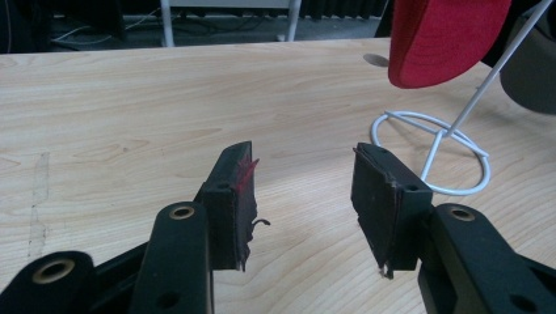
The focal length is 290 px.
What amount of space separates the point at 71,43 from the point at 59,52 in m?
1.469

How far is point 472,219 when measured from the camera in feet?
0.222

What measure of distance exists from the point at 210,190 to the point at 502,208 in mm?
324

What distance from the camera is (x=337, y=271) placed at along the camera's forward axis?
209 millimetres

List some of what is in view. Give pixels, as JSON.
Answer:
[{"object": "cap", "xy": [445, 39]}]

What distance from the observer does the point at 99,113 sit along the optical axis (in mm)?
289

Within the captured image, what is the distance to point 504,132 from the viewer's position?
1.283 ft

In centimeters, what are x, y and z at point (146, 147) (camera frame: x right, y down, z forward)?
(-12.4, -1.0, 26.7)

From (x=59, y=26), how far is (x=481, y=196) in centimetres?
208.6

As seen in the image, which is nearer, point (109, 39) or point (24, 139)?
point (24, 139)

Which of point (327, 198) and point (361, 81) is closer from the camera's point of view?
point (327, 198)

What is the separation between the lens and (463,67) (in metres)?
0.169

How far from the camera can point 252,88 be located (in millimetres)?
367

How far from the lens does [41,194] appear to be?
21.6 centimetres

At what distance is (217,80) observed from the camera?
367 mm

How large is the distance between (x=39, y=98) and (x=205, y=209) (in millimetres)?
323

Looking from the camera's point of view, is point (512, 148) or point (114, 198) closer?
point (114, 198)

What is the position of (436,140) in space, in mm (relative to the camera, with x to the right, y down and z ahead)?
(168, -18, 302)
